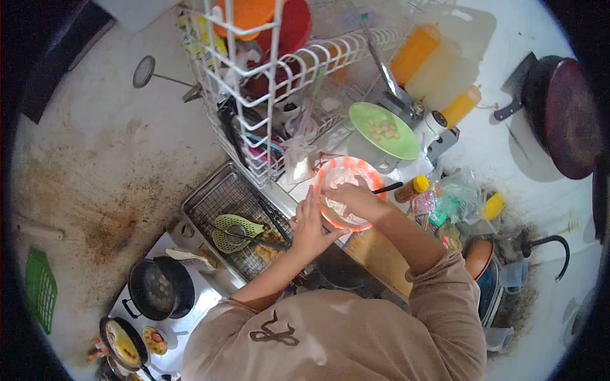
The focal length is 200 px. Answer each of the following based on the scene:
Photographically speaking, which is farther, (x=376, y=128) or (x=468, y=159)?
(x=468, y=159)

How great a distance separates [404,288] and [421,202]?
0.863ft

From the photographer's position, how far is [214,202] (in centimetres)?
68.1

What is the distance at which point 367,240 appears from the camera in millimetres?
477

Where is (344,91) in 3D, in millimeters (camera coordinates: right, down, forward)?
(115, -338, 563)

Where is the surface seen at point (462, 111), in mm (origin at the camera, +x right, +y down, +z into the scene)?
(426, -234, 380)

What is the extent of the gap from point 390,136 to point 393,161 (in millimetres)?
157

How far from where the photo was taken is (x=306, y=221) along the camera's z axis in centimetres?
40.3

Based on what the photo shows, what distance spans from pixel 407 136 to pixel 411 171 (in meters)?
0.111

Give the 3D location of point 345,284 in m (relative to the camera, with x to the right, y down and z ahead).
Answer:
(0.221, 0.538, 1.084)

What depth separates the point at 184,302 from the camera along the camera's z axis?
0.479 meters

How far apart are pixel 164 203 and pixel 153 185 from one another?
4.51 inches

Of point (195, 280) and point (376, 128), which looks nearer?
point (376, 128)

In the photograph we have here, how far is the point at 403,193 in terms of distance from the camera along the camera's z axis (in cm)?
51.9

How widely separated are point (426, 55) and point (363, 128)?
0.291 metres

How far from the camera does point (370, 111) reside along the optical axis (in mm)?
458

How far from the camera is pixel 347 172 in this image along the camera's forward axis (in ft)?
1.682

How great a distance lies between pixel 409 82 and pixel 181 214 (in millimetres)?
894

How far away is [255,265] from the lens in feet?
2.122

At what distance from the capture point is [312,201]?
1.358ft
